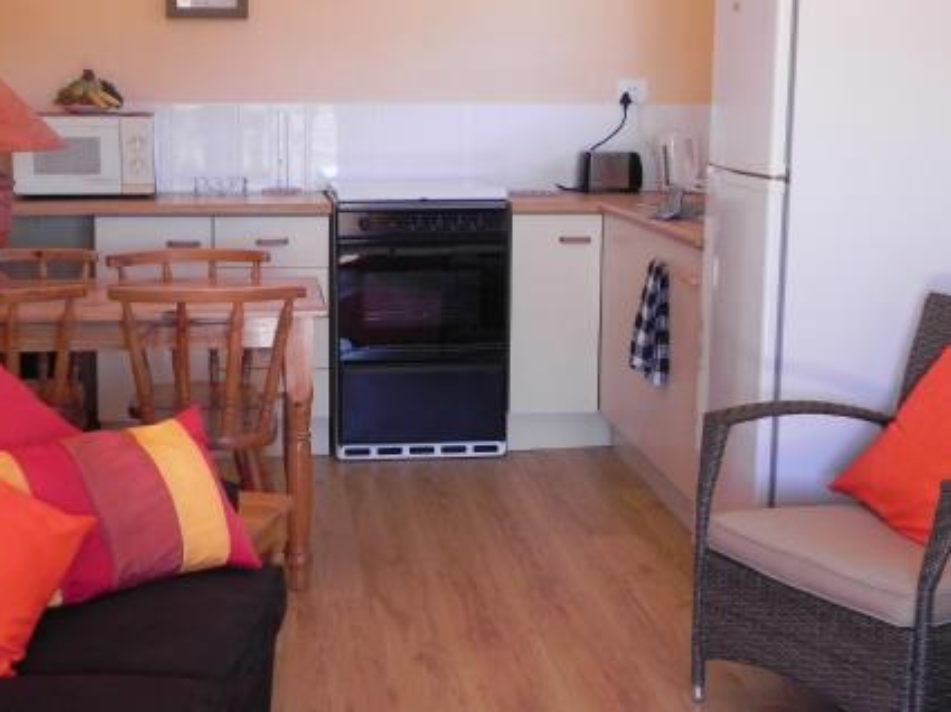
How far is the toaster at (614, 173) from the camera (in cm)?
496.1
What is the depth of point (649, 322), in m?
3.93
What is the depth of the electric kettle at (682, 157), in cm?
443.8
